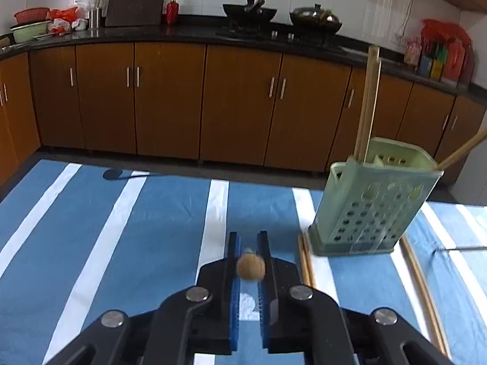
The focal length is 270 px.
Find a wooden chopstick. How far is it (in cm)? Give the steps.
Pixel: (250, 268)
Endpoints: (237, 265), (265, 265)
Apparent span = 265 − 237 = 28 px
Real span ≈ 1.0 cm
Depth = focal length × real span / apparent span = 270 × 1.0 / 28 = 9.6 cm
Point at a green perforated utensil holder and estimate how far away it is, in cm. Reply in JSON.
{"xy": [371, 206], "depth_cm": 28.5}
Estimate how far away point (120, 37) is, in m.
1.17
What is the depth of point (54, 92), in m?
1.28
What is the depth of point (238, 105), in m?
1.39
